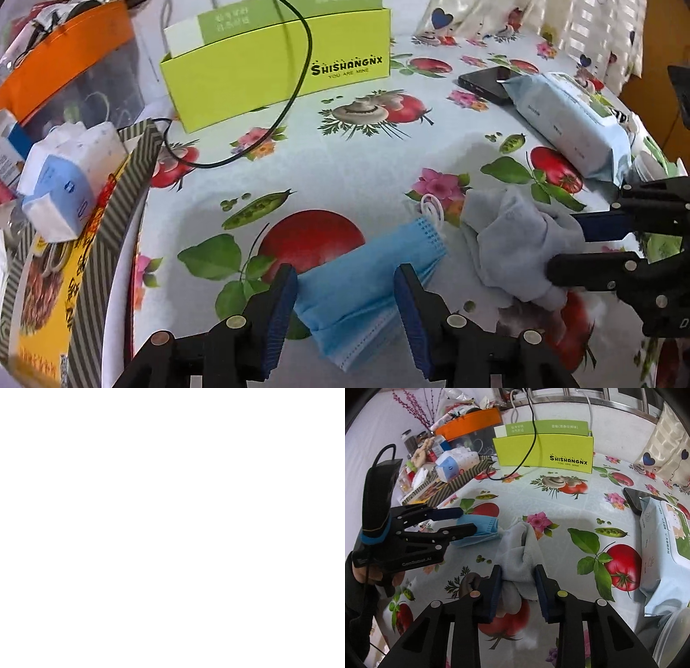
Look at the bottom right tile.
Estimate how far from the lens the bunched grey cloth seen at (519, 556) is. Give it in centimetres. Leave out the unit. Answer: 11.6
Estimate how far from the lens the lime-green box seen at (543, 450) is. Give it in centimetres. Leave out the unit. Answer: 27.5
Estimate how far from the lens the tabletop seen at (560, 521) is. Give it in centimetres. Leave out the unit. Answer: 19.0
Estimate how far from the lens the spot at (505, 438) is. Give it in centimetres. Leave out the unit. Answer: 28.5
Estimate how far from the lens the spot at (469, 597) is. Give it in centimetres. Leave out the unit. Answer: 7.2
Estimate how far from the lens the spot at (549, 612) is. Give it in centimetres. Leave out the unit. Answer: 6.6
